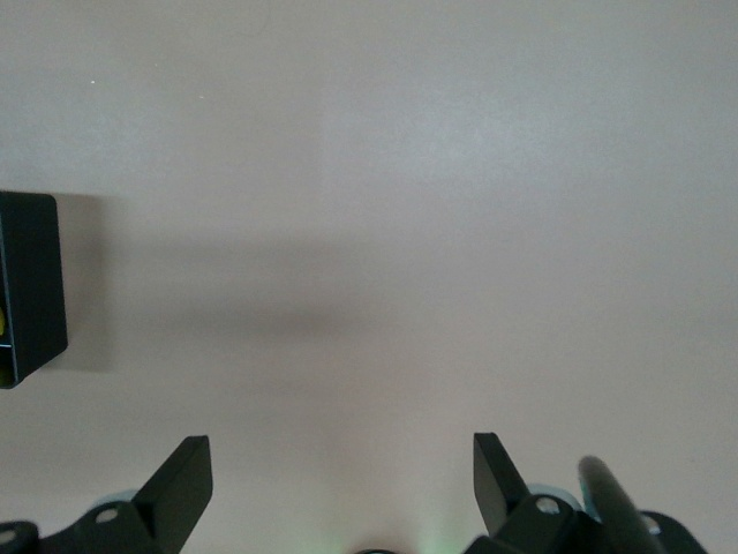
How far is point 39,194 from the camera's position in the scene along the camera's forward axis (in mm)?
563

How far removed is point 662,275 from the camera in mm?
585

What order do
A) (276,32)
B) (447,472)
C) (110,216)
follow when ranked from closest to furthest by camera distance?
(276,32) < (110,216) < (447,472)

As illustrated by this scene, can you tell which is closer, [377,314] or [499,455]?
[499,455]

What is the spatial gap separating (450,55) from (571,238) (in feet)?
0.906

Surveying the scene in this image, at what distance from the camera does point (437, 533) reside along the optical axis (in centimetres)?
68.0

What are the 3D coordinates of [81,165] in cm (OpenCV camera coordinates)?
(-38.2, -14.9, 58.1)

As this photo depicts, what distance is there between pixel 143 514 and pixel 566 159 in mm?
579

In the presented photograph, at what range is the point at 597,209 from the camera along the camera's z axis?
1.872ft

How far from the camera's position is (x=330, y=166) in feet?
1.874

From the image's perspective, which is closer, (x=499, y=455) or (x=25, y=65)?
(x=499, y=455)

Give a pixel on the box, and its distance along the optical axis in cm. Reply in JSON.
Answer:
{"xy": [29, 277], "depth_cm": 54.1}

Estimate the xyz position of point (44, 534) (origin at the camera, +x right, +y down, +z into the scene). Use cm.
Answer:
(-52.3, 40.8, 70.7)

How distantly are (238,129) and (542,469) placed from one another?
63.5 centimetres

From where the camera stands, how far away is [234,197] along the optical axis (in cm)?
58.4

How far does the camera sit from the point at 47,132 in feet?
1.883

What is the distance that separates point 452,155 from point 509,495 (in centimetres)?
50.1

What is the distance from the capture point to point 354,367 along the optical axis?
62.7 centimetres
